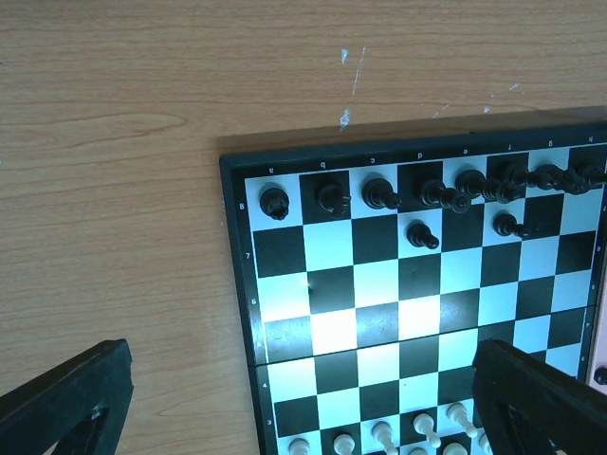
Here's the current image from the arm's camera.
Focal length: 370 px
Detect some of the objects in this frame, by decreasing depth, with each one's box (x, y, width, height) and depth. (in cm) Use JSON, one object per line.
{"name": "white chess piece", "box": [447, 403, 31, 35], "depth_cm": 28.8}
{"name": "white chess piece", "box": [414, 413, 27, 35], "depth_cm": 28.3}
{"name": "white chess piece", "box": [372, 422, 26, 33], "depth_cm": 27.9}
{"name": "black chess piece", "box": [493, 213, 38, 26], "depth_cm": 25.3}
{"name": "chessboard", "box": [220, 123, 387, 332], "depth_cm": 25.1}
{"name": "black chess piece", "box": [578, 165, 29, 21], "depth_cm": 25.0}
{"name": "black chess piece", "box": [406, 223, 33, 26], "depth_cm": 24.1}
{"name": "black chess piece", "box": [501, 162, 54, 27], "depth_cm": 24.0}
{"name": "black chess piece", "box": [419, 179, 52, 34], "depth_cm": 23.0}
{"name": "black chess piece", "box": [362, 178, 39, 31], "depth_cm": 22.5}
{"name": "black chess piece", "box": [317, 182, 34, 37], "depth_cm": 22.1}
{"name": "black chess piece", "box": [260, 188, 29, 33], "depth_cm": 21.3}

